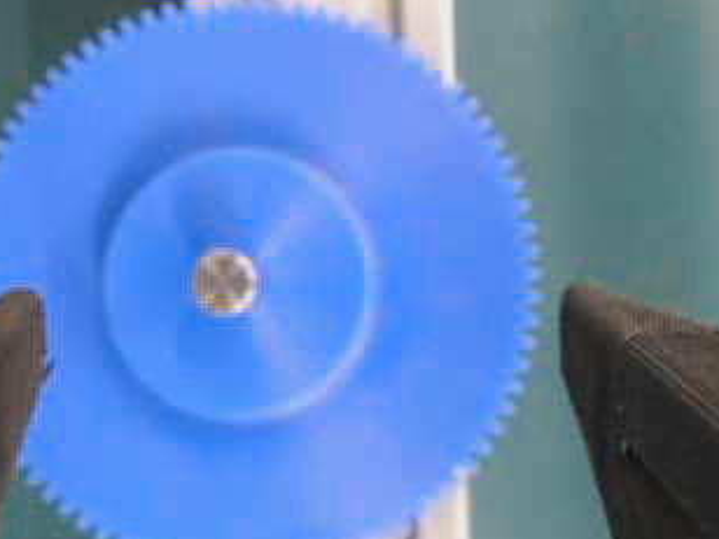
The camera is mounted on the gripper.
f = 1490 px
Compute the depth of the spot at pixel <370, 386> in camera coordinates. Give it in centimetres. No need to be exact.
Estimated at 31 cm.
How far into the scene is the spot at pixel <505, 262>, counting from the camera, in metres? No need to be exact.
The spot at pixel <505, 262> sits about 0.32 m away.
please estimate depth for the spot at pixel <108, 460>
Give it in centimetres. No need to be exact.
I'd estimate 32 cm.
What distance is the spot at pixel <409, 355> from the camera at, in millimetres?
Its depth is about 314 mm.
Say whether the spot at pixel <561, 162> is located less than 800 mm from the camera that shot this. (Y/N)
Y
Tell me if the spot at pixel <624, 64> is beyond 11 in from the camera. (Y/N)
Y
